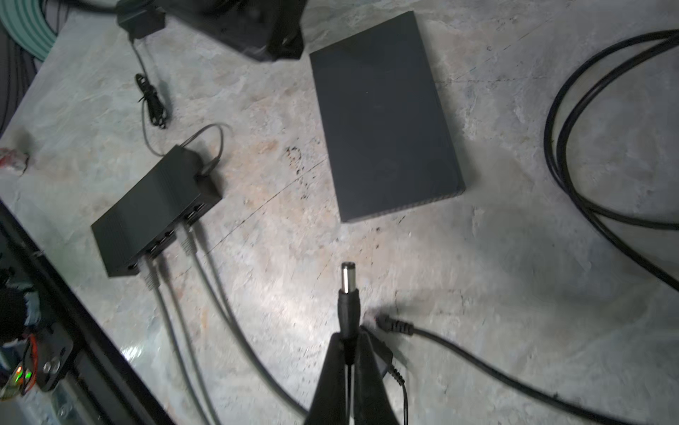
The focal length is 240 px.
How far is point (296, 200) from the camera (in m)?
0.243
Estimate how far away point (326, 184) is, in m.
0.238
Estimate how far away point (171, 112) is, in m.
0.300
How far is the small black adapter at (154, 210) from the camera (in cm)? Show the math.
True size ~ 14.6 cm
Edge pixels: (101, 257), (203, 168)
Size in pixels = sqrt((203 - 101)**2 + (257 - 168)**2) = 135 px
Depth = focal length * true size / size in pixels = 240 * 14.6 / 135 = 26.0 cm
